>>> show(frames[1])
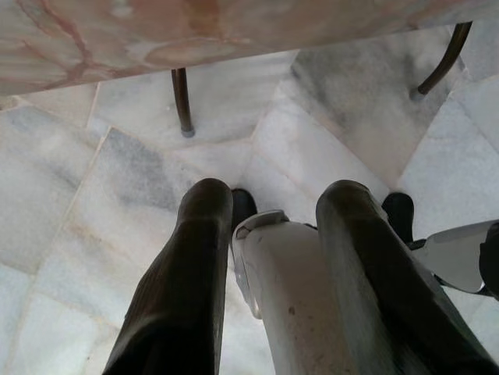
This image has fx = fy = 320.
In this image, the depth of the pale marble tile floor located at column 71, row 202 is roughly 63.1 cm.
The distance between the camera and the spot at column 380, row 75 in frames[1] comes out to 64.6 cm.
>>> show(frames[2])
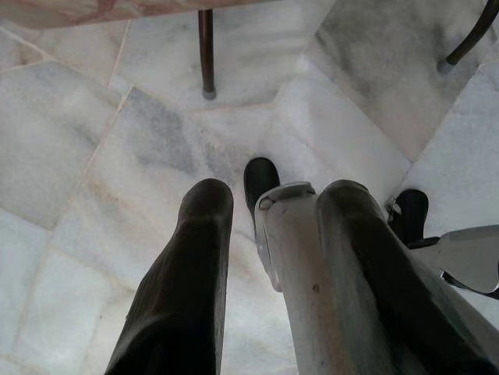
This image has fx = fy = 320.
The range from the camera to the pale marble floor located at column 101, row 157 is 63.4 cm.
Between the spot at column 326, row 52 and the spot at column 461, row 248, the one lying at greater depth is the spot at column 326, row 52.
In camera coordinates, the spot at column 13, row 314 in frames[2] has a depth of 68.2 cm.
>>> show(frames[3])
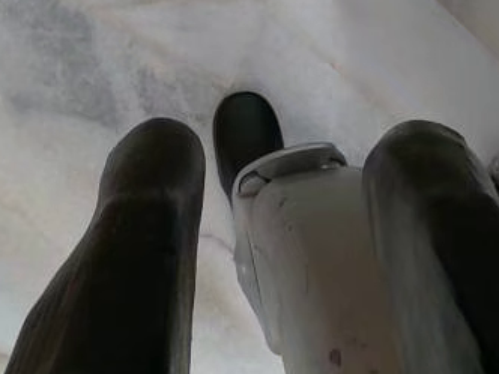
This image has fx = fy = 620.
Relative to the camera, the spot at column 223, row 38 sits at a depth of 63.1 cm.
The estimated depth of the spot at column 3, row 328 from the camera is 68.3 cm.
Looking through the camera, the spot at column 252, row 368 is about 70.7 cm away.
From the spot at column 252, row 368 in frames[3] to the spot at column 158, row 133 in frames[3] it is 62.9 cm.
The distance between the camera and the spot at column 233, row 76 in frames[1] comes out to 62.2 cm.
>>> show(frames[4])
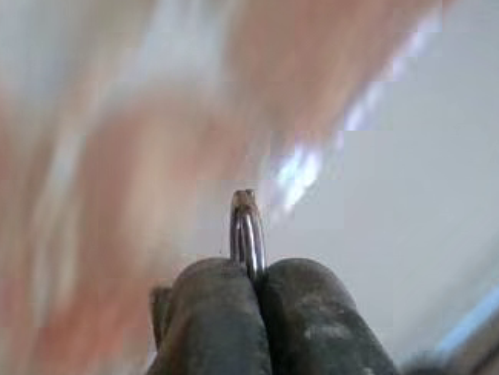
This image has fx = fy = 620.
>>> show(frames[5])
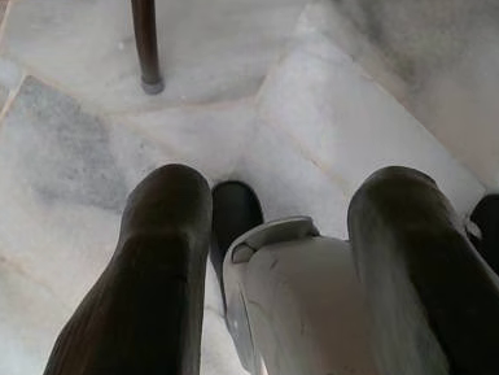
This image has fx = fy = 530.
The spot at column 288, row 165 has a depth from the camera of 65.9 cm.
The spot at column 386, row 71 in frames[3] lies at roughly 65.2 cm from the camera.
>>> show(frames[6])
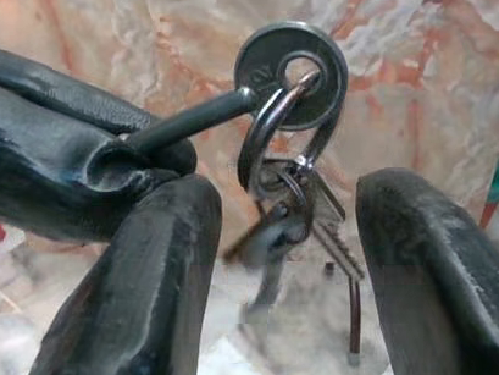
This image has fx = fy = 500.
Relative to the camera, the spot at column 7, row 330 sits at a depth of 113.1 cm.
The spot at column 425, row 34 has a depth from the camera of 77.6 cm.
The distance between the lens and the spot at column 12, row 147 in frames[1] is 60.9 cm.
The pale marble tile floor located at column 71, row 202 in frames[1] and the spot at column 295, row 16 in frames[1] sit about 56.1 cm from each other.
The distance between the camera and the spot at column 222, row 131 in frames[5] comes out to 64.6 cm.
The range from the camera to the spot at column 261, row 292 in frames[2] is 68.6 cm.
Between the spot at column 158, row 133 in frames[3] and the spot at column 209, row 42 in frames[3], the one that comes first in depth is the spot at column 158, row 133 in frames[3].
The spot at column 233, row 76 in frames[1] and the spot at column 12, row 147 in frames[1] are 44.9 cm apart.
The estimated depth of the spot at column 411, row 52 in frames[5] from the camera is 65.0 cm.
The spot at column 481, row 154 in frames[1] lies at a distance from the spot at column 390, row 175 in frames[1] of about 20.7 cm.
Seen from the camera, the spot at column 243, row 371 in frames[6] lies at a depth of 104.8 cm.
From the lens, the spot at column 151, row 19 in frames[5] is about 49.8 cm away.
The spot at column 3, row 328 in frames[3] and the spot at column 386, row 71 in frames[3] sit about 50.3 cm from each other.
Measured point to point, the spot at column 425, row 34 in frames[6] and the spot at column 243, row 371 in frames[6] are 75.2 cm apart.
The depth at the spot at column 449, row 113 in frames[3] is 66.6 cm.
